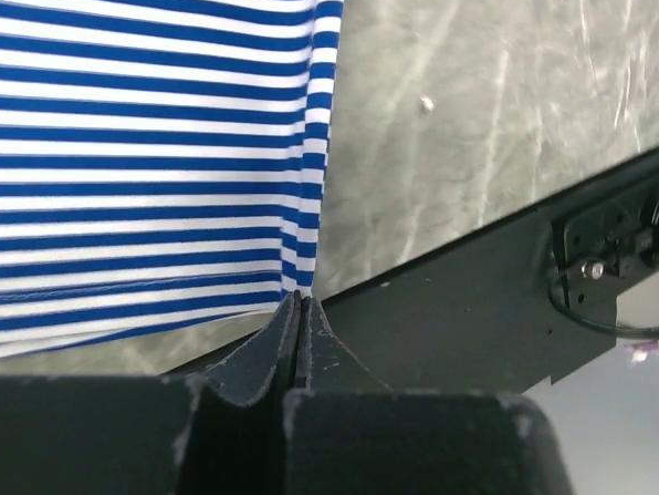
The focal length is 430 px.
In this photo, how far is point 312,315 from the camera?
0.121 meters

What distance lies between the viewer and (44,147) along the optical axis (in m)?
0.151

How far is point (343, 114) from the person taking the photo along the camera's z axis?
19.7 centimetres

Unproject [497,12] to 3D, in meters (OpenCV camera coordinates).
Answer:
(0.085, -0.119, 0.221)

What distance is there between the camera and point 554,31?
0.783 ft

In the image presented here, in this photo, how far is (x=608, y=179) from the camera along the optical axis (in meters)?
0.281

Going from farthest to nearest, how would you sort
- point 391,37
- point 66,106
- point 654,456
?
point 654,456, point 391,37, point 66,106

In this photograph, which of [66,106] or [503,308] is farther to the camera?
[503,308]

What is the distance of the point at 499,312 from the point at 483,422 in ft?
0.810

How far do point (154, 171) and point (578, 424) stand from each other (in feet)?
1.102

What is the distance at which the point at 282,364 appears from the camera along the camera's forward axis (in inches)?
3.38

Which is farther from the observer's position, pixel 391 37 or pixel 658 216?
pixel 658 216

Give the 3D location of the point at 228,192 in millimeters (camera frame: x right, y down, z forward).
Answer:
(-42, -23, 180)

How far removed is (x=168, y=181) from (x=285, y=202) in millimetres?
49

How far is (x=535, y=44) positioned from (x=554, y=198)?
0.089 m

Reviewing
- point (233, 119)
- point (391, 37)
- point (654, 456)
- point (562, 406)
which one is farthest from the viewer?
point (654, 456)

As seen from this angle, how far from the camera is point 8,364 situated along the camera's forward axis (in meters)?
0.160

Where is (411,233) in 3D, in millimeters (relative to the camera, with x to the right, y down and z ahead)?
(43, -7, 225)

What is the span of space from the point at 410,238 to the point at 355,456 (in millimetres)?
201

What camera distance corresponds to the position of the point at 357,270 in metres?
0.216

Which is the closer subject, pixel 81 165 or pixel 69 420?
pixel 69 420

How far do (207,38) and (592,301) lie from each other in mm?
275

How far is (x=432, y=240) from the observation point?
0.760 ft
